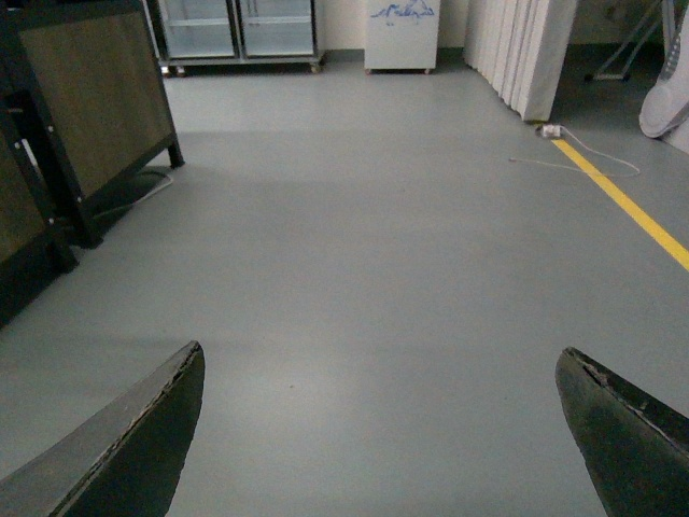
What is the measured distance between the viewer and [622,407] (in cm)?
7.8

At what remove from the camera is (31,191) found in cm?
106.0

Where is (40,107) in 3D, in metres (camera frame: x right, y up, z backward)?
(-0.750, 0.385, -1.045)

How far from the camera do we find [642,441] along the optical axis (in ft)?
0.243

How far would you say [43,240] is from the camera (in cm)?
108.1

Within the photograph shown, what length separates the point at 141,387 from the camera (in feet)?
0.263

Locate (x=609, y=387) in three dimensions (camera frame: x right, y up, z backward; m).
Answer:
(0.051, -0.024, -0.082)

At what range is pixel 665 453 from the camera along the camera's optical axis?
2.74 inches

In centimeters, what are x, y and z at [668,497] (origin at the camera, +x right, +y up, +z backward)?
(5.3, -3.8, -7.0)

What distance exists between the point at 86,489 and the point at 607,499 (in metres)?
0.092

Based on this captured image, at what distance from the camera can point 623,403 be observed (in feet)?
0.257

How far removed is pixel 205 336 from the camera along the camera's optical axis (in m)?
0.897

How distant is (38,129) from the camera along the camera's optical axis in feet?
3.486
